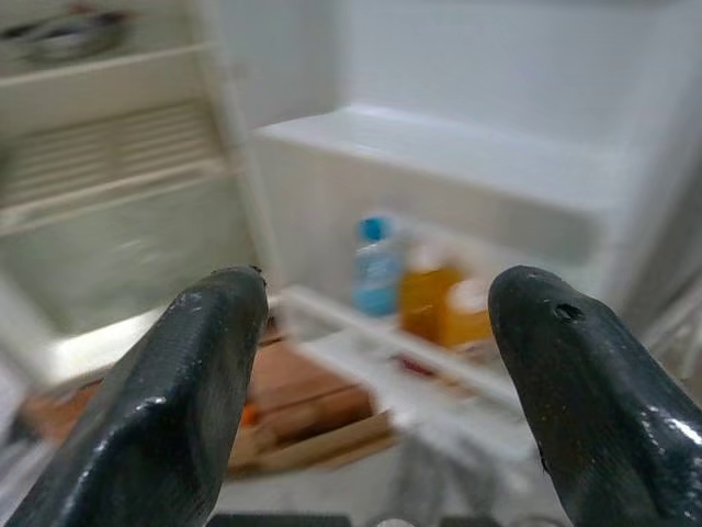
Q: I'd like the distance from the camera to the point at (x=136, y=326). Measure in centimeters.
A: 76.3 centimeters.
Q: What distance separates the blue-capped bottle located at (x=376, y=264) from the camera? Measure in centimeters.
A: 48.1 centimeters.
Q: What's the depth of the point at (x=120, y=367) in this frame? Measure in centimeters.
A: 6.3 centimeters.
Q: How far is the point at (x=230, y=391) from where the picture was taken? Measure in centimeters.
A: 7.7 centimeters.
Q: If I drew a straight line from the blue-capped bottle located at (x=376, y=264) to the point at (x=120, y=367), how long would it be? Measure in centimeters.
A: 42.1 centimeters.
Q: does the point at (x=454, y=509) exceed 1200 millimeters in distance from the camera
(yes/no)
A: No.
